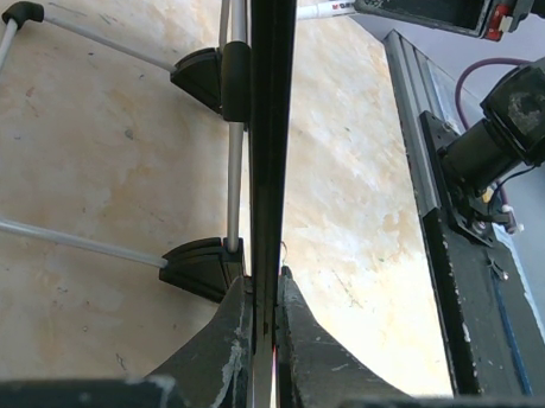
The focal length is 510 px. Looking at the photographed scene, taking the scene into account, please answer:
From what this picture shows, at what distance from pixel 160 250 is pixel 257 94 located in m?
0.198

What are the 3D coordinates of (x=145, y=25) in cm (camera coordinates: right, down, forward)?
(-9.3, -13.0, 37.8)

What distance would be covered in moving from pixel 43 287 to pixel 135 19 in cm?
23.4

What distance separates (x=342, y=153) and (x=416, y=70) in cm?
33.1

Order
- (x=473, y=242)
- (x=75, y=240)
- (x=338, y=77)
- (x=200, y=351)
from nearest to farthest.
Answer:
(x=200, y=351) < (x=75, y=240) < (x=473, y=242) < (x=338, y=77)

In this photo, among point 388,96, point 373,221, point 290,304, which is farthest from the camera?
point 388,96

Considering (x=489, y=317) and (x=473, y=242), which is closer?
(x=489, y=317)

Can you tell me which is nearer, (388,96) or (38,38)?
(38,38)

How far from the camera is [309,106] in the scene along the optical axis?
0.466 meters

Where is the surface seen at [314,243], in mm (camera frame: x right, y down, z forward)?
(28, 27, 350)

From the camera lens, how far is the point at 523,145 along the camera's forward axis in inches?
19.37

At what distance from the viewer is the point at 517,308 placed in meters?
0.467

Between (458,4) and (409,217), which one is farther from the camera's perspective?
(409,217)

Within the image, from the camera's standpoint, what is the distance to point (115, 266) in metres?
0.242

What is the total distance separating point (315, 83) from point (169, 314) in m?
0.326

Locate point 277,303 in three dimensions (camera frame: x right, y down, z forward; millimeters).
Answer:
(1, 22, 115)

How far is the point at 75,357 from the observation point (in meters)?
0.204

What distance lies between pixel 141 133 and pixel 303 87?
0.709ft

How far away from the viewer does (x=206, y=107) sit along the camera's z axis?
0.363m

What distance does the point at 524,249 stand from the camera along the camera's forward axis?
59.0 cm

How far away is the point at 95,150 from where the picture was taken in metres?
0.277

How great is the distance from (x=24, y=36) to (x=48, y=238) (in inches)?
5.41

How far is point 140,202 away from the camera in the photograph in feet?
0.901
